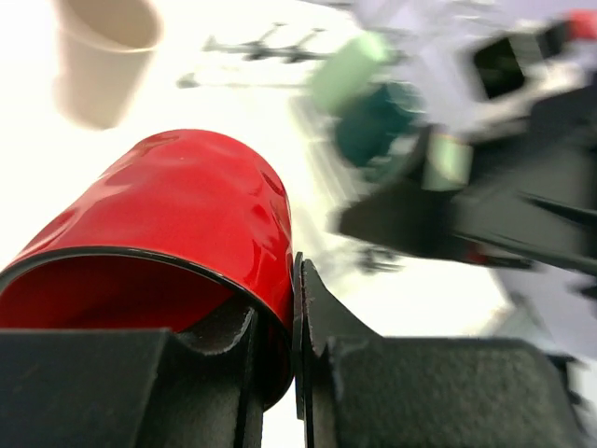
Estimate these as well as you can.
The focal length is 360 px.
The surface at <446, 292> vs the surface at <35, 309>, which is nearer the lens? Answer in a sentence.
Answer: When the surface at <446, 292> and the surface at <35, 309> are compared by distance to the camera, the closer is the surface at <35, 309>.
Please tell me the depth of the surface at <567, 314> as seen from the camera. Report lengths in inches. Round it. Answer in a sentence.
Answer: The surface at <567, 314> is at a depth of 27 inches.
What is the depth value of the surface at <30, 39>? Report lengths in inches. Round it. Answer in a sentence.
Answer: The surface at <30, 39> lies at roughly 15 inches from the camera.
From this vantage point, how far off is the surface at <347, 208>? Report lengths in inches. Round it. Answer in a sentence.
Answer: The surface at <347, 208> sits 9 inches from the camera.
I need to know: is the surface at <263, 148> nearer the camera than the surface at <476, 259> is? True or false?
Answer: False.
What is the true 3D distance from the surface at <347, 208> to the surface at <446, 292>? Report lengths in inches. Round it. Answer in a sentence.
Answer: The straight-line distance between the surface at <347, 208> and the surface at <446, 292> is 17 inches.
